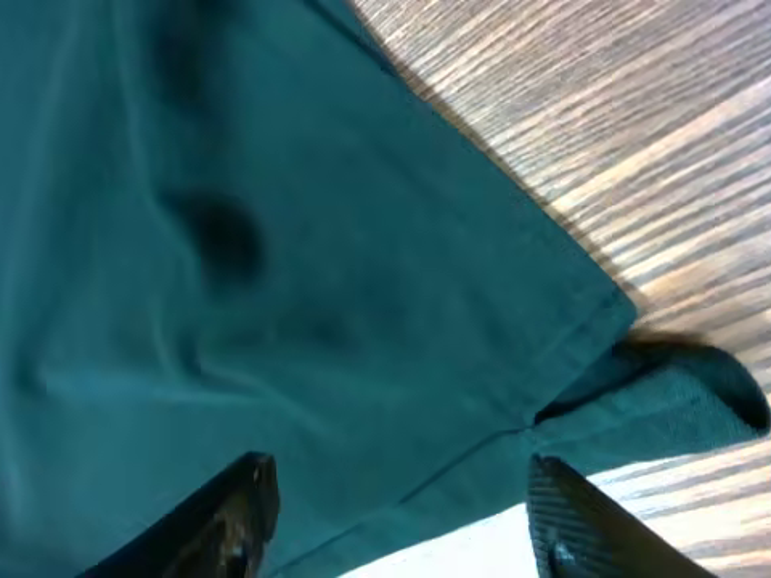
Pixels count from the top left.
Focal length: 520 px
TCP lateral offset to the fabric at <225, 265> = Left by 6.1 centimeters
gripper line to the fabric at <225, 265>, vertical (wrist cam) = Up by 0.3 centimeters
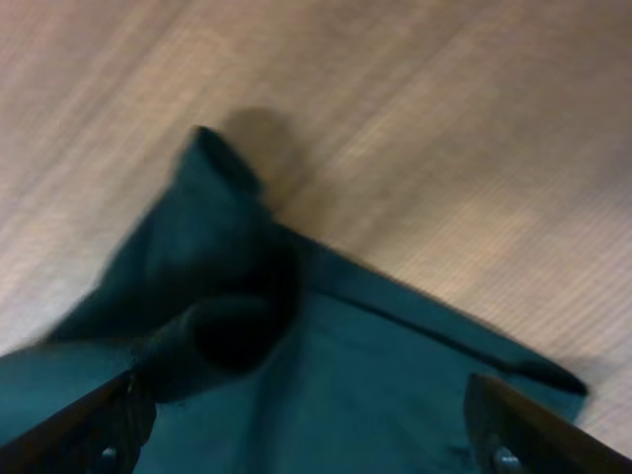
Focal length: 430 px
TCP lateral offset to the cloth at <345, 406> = Right by 1.7 centimeters
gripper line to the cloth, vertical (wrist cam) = Down by 8.6 centimeters
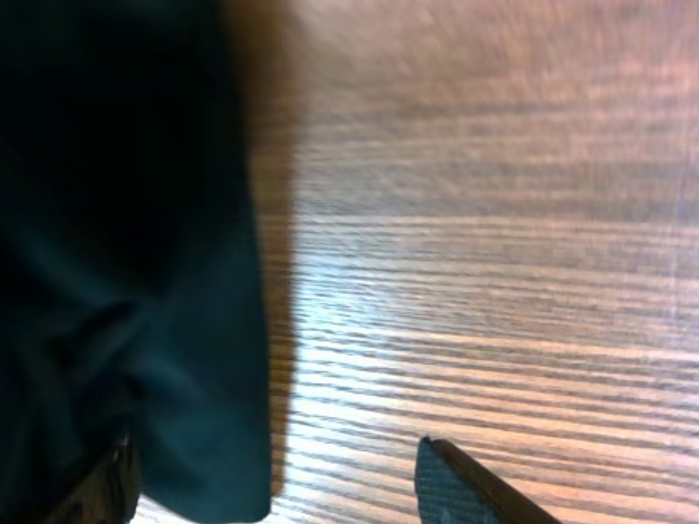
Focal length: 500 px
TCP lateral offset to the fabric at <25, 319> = Left by 9.2 centimeters
